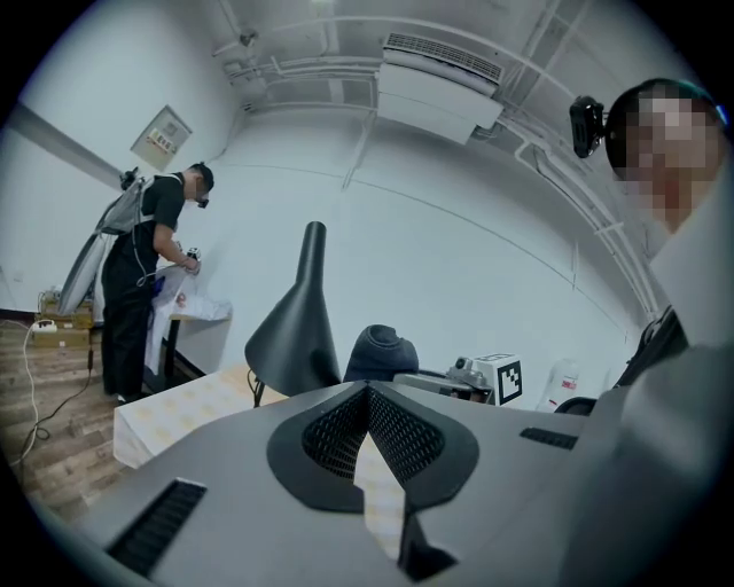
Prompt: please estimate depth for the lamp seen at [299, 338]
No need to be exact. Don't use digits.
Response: twenty-one centimetres

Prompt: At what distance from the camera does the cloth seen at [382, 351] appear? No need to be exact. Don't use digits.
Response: twenty-one centimetres

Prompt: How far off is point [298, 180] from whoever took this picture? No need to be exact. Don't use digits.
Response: one hundred thirty-four centimetres

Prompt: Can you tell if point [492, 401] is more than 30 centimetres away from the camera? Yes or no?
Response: no

